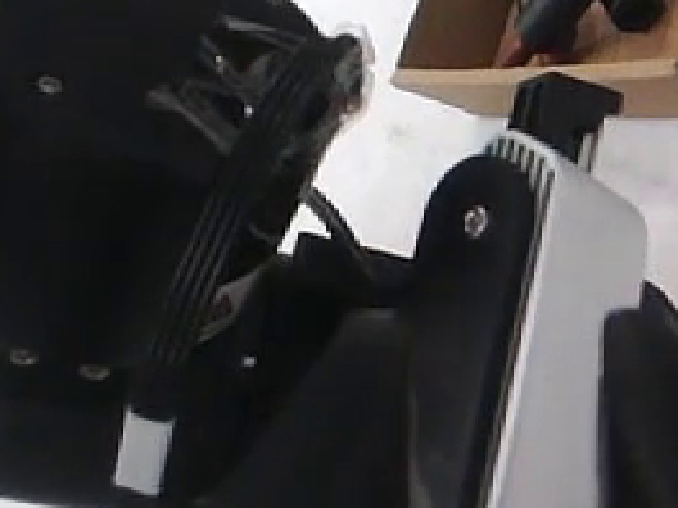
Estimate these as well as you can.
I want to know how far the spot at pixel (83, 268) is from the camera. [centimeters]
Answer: 21.3
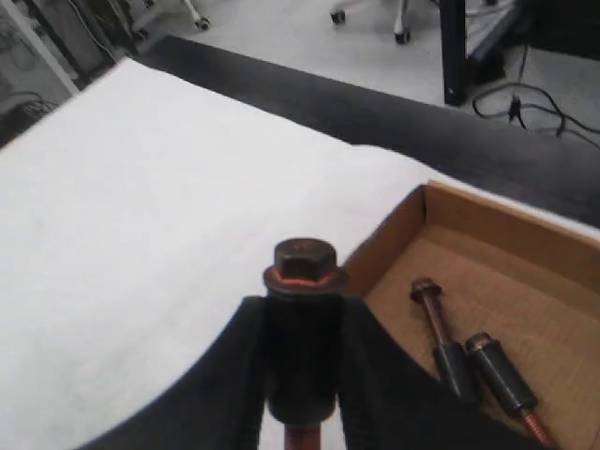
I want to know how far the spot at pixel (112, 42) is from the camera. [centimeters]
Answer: 214.1
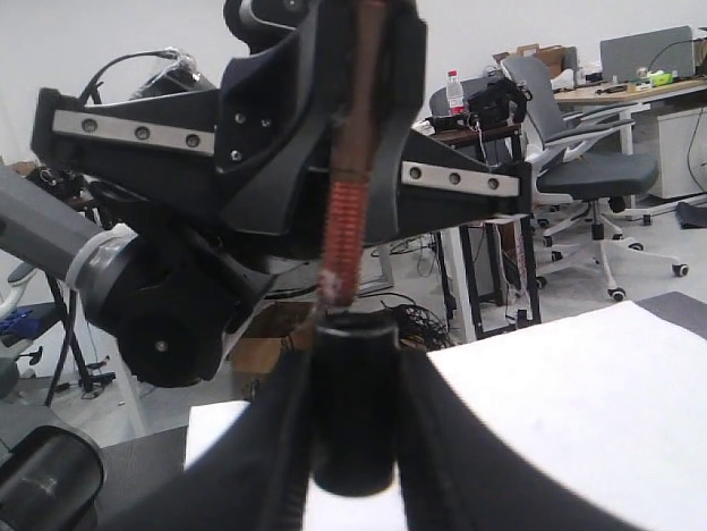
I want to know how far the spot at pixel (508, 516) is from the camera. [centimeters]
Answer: 6.4
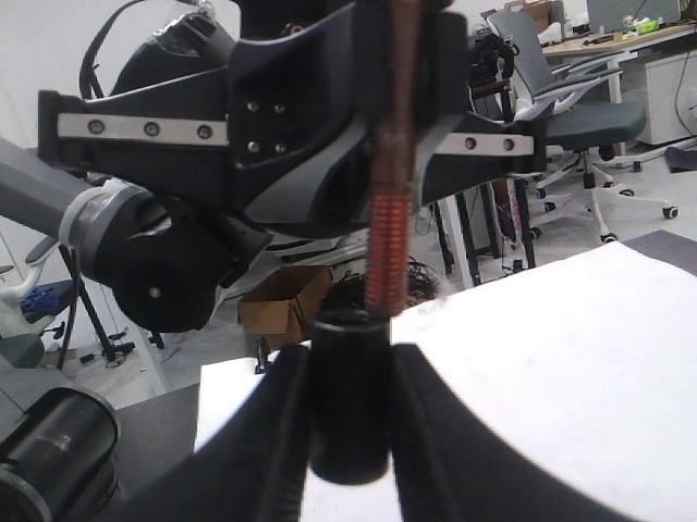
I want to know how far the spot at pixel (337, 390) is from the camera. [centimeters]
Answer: 10.6
